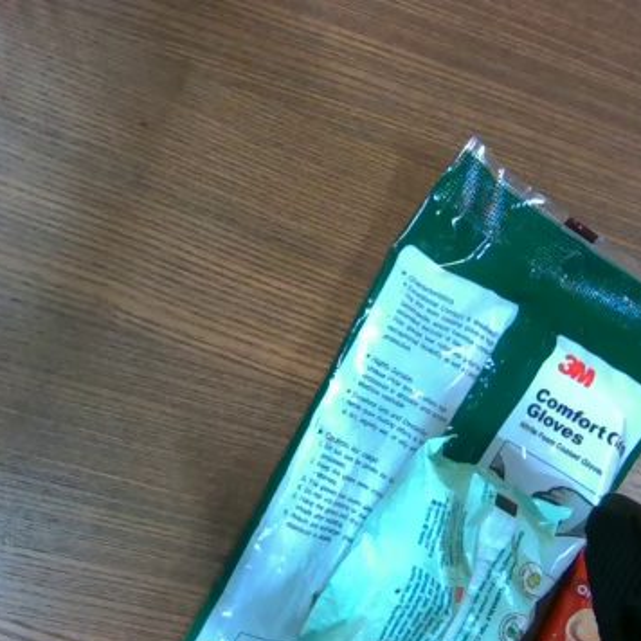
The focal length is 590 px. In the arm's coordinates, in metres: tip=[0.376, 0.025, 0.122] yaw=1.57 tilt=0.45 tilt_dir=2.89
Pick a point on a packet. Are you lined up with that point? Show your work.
Packet: pixel (515, 334)
Going straight down, the gripper lands at: (237, 403)
Gap right in the image ≈ 0.108 m
Gap up in the image ≈ 0.029 m
Image right, in the arm's axes = (cos(yaw), sin(yaw)) = (cos(1.57), sin(1.57)) = (0.001, 1.000)
Image up, in the arm's axes = (-sin(yaw), cos(yaw)) = (-1.000, 0.001)
Move = gap right × image right + gap up × image up = 0.108 × (0.001, 1.000) + 0.029 × (-1.000, 0.001) = (-0.029, 0.108) m
New position = tip + move = (0.376, 0.025) + (-0.029, 0.108) = (0.347, 0.133) m
Distance to move = √((-0.029)² + 0.108²) = 0.112 m
Lined up (within 0.02 m)? 0.112 ≥ 0.02, so no
